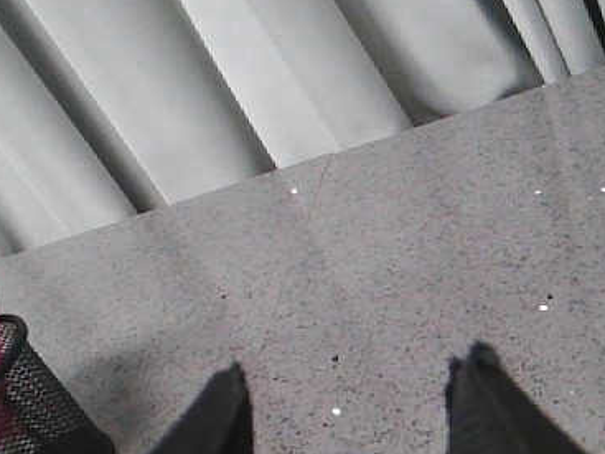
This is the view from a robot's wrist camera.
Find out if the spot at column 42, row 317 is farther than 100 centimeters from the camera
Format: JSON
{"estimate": false}
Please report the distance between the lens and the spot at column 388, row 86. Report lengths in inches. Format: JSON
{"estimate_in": 26.7}
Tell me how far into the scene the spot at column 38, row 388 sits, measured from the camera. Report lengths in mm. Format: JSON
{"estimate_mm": 443}
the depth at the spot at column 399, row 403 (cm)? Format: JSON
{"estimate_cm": 39.9}
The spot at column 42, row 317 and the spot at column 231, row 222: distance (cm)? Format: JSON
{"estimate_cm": 17.5}
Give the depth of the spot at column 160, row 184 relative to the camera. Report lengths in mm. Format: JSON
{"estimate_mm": 748}
